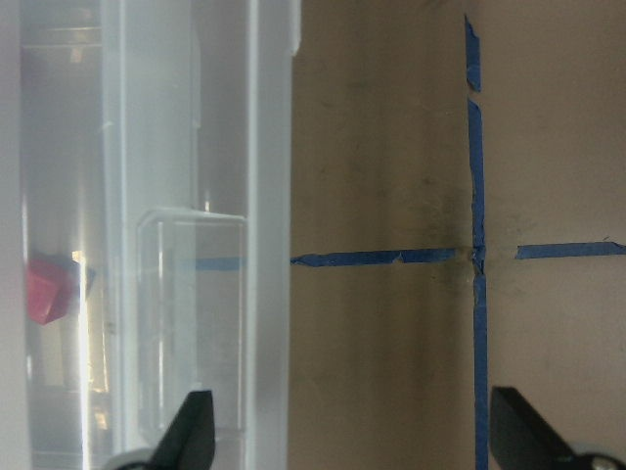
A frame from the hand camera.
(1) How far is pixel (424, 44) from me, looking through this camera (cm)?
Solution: Estimated at 32.9 centimeters.
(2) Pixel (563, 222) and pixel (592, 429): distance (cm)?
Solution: They're about 16.1 centimeters apart.
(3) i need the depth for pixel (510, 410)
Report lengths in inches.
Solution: 5.1 inches from the camera.
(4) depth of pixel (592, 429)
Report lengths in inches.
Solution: Somewhere near 13.5 inches.
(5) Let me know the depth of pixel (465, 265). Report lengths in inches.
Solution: That's 13.3 inches.
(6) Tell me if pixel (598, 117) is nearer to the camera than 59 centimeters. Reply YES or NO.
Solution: YES
